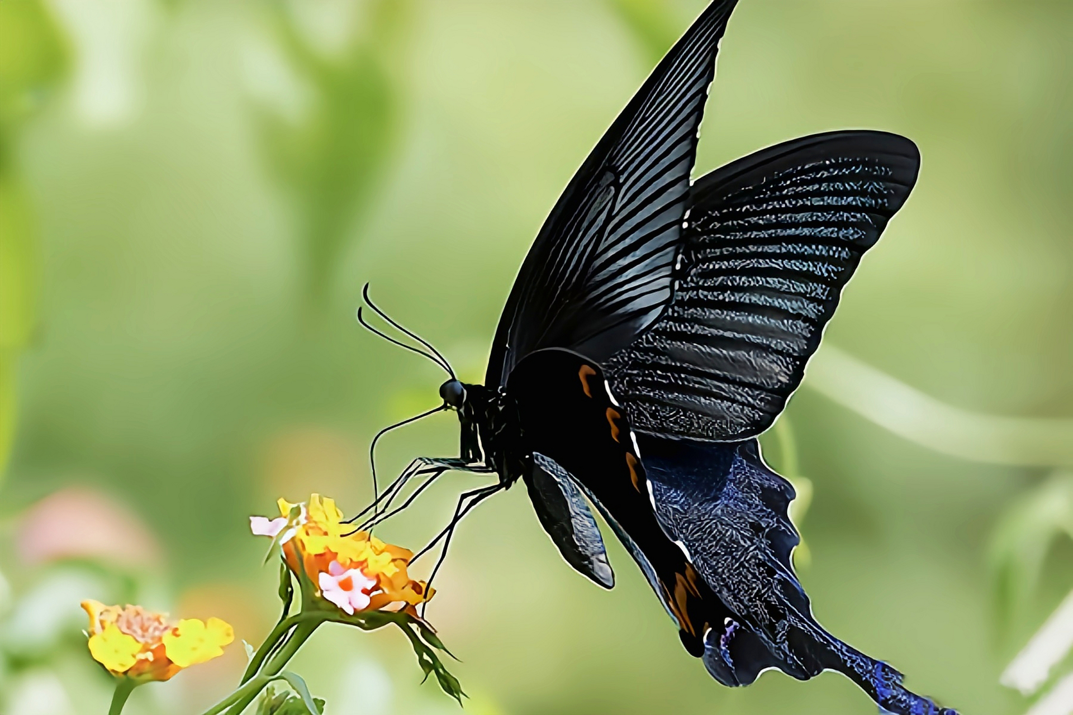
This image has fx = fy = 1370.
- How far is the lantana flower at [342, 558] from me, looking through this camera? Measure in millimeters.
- roughly 167 mm
